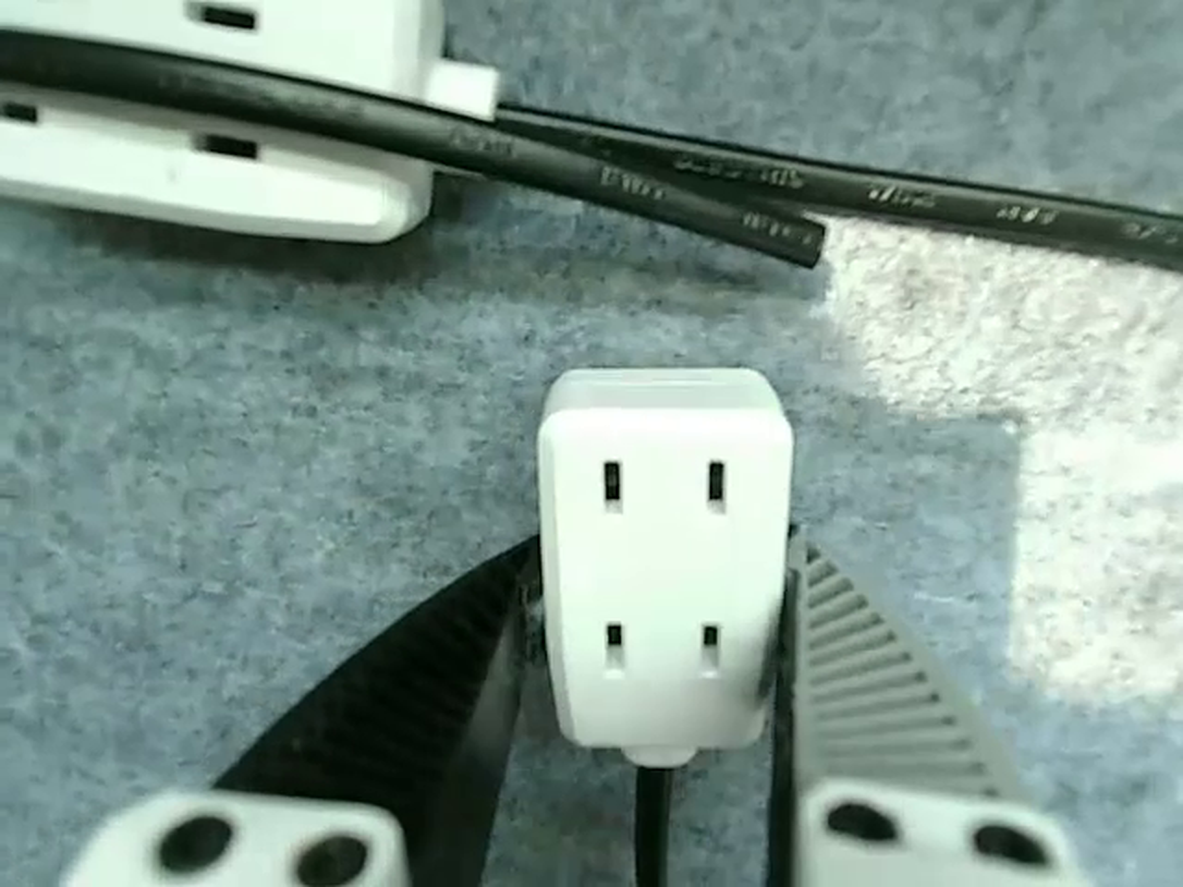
In the camera image, which way does the gripper travel when it goes straight from the small white plastic connector at (662, 462) over to the larger white plastic connector at (71, 152): left or right? Answer: left
After a quarter turn clockwise of the image, which of the small white plastic connector at (662, 462) or the larger white plastic connector at (71, 152) lies closer to the right edge? Answer: the larger white plastic connector
